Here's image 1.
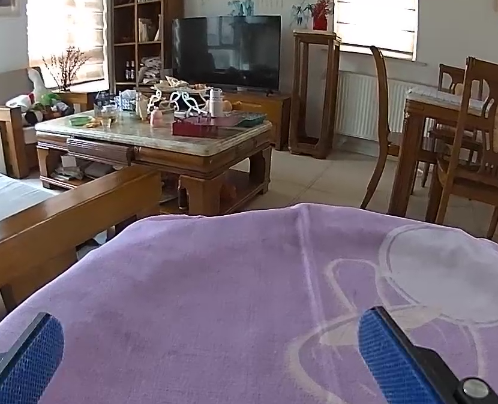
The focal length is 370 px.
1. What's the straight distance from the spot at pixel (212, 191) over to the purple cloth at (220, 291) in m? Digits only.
1.51
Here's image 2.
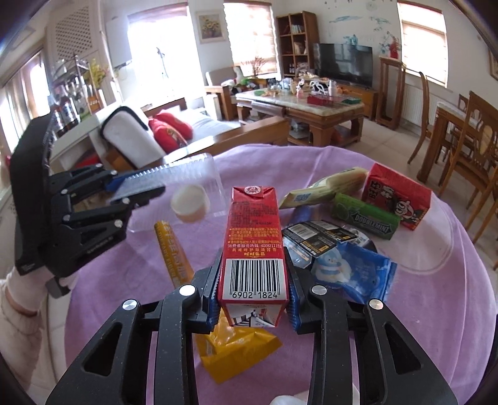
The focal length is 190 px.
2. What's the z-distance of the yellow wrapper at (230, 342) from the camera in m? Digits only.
0.12
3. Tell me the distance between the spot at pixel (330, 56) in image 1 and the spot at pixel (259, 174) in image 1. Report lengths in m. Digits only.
1.37
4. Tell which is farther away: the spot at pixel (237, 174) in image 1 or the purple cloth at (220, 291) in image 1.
spot at pixel (237, 174) in image 1
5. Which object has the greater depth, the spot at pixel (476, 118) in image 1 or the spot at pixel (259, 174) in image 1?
spot at pixel (259, 174) in image 1
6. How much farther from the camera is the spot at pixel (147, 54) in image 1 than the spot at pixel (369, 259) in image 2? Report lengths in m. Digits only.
3.75
